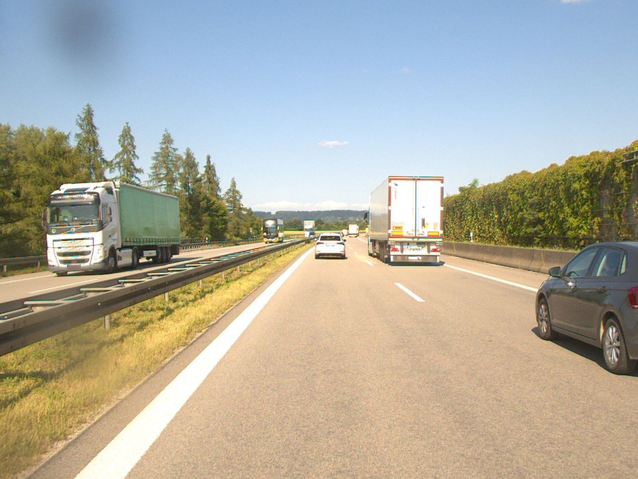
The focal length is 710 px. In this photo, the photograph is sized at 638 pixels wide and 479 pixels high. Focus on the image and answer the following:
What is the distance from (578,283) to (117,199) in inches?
1079

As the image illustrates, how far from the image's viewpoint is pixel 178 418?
597cm

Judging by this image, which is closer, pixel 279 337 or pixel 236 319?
pixel 279 337

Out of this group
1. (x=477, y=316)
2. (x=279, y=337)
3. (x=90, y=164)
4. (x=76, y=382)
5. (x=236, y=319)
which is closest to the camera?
(x=76, y=382)

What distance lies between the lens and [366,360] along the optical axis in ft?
28.3

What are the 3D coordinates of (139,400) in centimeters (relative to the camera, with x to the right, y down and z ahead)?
(-162, 138, 651)

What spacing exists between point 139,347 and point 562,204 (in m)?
25.9

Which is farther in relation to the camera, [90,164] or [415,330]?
[90,164]

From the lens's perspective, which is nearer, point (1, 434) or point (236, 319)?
point (1, 434)

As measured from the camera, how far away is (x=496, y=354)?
8.91 metres

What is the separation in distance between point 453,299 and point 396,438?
11.4m

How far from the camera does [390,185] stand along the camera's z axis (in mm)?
32598

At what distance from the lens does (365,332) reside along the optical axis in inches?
435

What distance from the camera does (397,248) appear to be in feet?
108

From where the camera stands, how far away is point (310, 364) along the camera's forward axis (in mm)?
8327

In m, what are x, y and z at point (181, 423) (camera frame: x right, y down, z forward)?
(-1.09, 1.39, 5.74)

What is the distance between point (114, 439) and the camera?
5.33m

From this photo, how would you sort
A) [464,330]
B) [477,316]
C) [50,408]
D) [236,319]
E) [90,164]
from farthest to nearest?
[90,164] > [477,316] > [236,319] > [464,330] > [50,408]

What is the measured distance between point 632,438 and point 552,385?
6.33 ft

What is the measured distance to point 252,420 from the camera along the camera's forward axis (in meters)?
5.93

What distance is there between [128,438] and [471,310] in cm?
983

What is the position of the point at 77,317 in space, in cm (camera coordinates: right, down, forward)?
(-276, 85, 828)

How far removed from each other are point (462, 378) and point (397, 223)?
25529 mm
